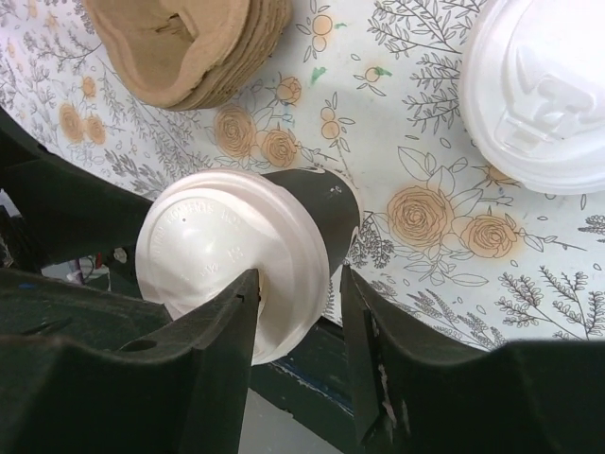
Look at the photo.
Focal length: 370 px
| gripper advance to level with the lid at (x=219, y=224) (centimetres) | 2 |
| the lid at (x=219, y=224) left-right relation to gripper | left |
